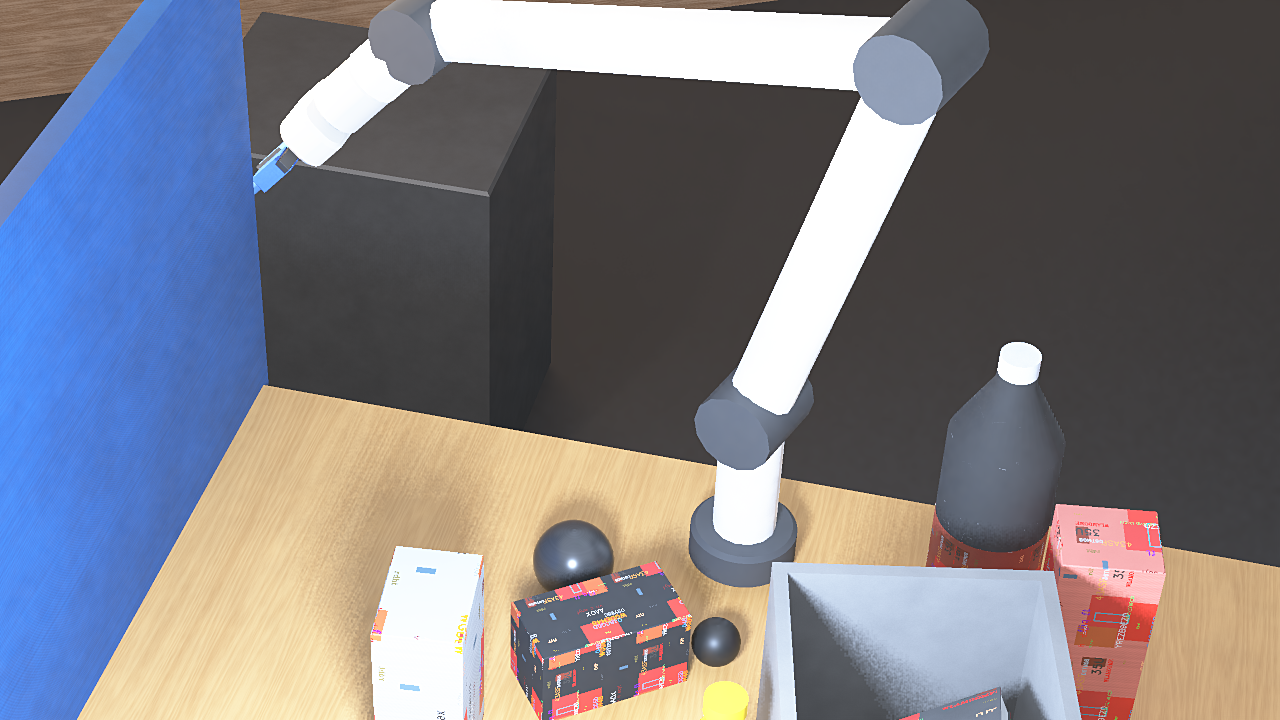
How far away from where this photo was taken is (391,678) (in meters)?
1.71

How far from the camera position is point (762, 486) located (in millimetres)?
1927

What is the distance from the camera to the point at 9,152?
3.96 m

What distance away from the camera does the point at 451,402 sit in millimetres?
3205

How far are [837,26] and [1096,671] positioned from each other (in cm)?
51.6

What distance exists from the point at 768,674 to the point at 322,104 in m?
0.66

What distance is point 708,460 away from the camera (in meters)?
3.42

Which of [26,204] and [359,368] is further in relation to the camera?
[359,368]

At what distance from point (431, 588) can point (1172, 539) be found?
6.063 feet

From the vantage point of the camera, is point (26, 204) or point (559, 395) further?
point (559, 395)

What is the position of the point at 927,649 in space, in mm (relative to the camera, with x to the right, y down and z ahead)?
(208, 210, 1722)

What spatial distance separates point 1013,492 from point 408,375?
155.4 cm

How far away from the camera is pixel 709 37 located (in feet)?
5.70

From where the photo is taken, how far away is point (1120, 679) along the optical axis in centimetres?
176.8

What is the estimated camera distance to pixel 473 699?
1.77m

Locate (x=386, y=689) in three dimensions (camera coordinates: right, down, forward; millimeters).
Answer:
(-183, 237, 1713)

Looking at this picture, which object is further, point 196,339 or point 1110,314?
point 1110,314
